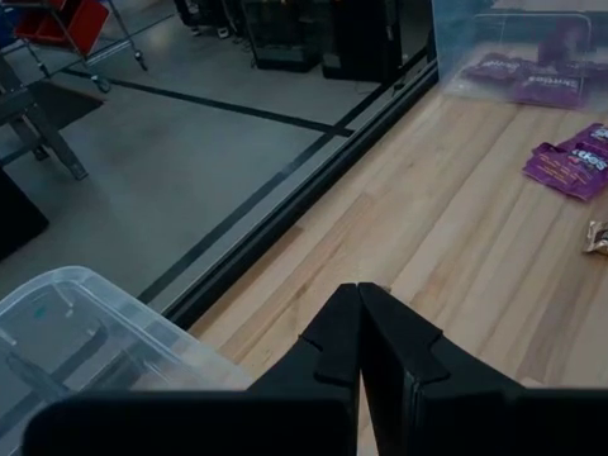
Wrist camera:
Point [184, 46] sits deeper in the scene than point [500, 170], by 344cm.
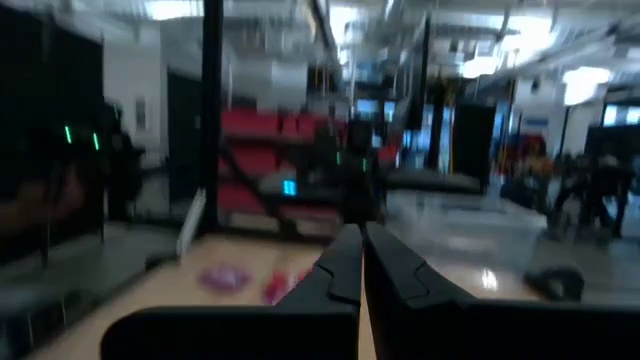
Point [593, 244] sits deeper in the scene than point [453, 264], by 333cm.
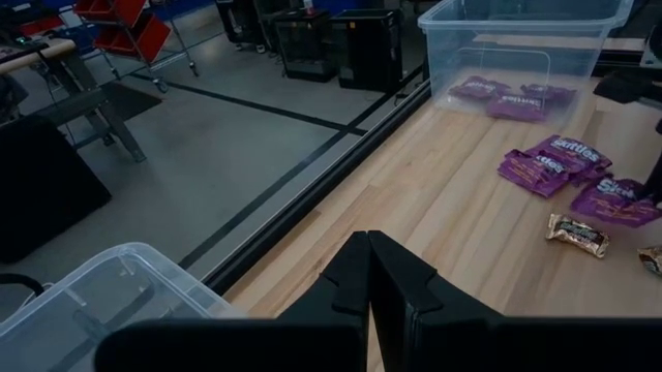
Point [146, 88] sits deeper in the scene than point [294, 252], by 324cm.
